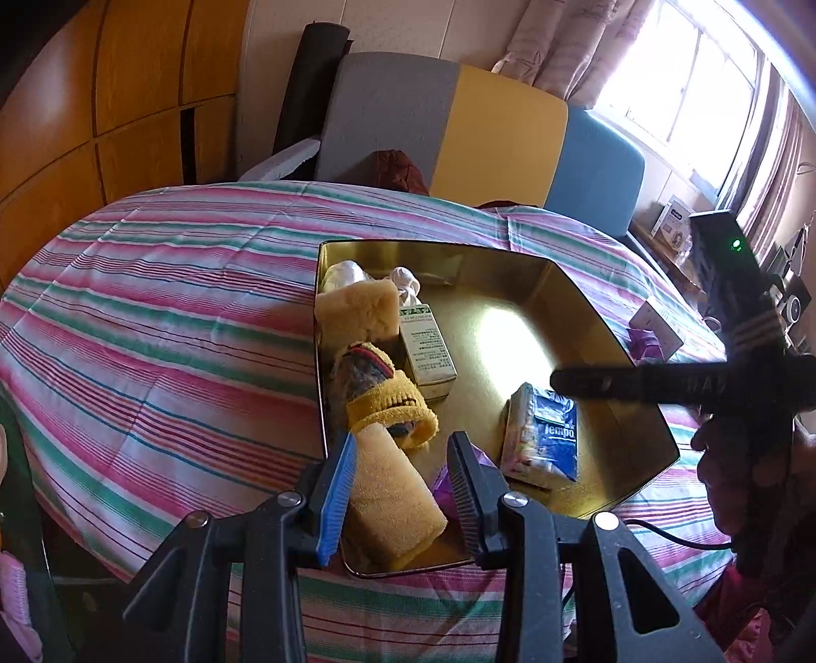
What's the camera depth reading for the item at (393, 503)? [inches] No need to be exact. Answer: 5
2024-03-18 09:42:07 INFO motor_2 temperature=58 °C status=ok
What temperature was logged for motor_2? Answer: 58 °C
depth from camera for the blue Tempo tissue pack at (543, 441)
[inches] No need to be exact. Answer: 7
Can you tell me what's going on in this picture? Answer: Black gripper jaws reach toward a shiny tray of sponges, a tissue pack and other small items on a striped cloth, while a hand holds a black device at the right.
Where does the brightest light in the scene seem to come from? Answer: It comes from the window at the upper right, which looks washed out.
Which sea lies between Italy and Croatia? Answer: The Adriatic Sea lies between Italy and Croatia.
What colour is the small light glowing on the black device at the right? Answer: The small light is green.
